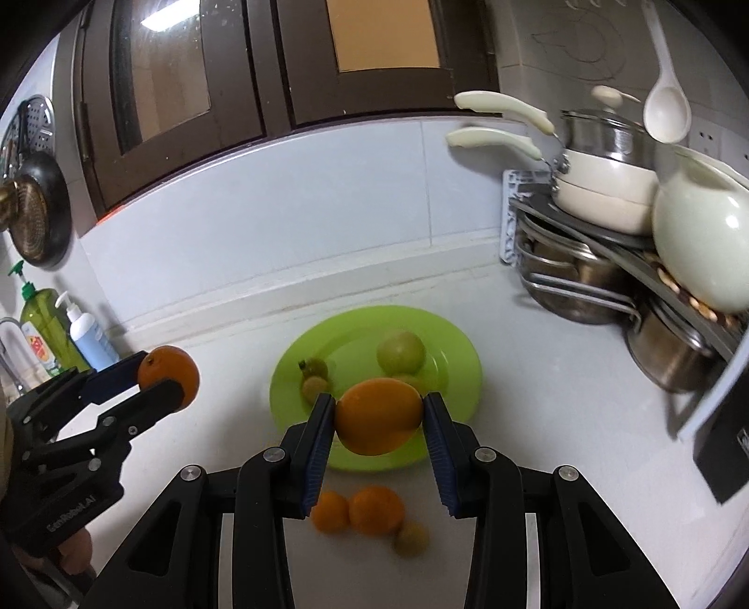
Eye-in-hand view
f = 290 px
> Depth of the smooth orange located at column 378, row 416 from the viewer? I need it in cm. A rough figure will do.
10
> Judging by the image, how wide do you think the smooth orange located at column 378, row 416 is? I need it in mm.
34
